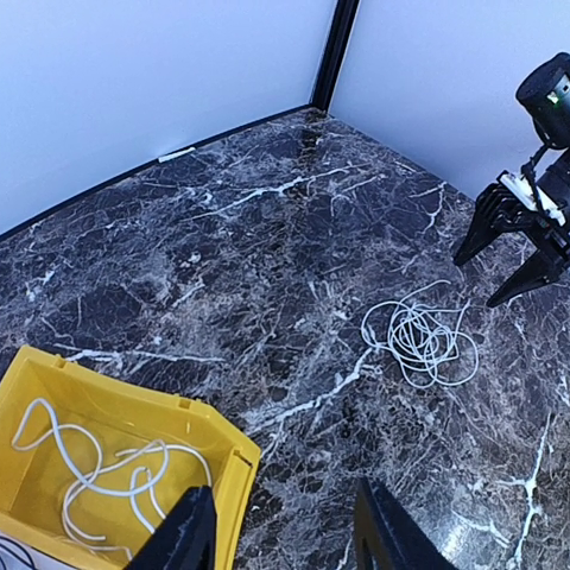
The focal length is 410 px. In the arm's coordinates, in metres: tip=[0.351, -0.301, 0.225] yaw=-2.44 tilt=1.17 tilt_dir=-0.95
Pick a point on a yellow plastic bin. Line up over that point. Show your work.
Yellow plastic bin: at (10, 487)
Where the gripper would land: (228, 559)
Error right in the image ≈ -0.164 m
Error up in the image ≈ 0.024 m
Image right, in the arm's axes = (cos(yaw), sin(yaw)) = (cos(-2.44), sin(-2.44)) = (-0.764, -0.645)
Image up, in the arm's axes = (-sin(yaw), cos(yaw)) = (0.645, -0.764)
Move = error right * image right + error up * image up = -0.164 * (-0.764, -0.645) + 0.024 * (0.645, -0.764) = (0.141, 0.087) m
Target = tip + move = (0.351, -0.301) + (0.141, 0.087) = (0.492, -0.214) m
Distance to move = sqrt(0.141^2 + 0.087^2) = 0.166 m
Lined up to begin with (within 0.02 m)? 0.166 >= 0.02, so no
